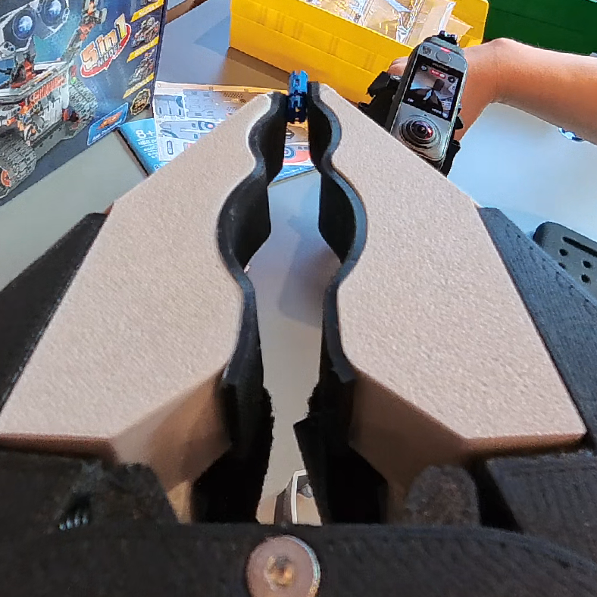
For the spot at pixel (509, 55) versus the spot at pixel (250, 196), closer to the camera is the spot at pixel (250, 196).
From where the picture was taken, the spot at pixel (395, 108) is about 401 mm away.
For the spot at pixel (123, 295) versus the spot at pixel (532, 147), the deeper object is the spot at pixel (532, 147).
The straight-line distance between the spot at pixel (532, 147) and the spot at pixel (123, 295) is 753 mm.
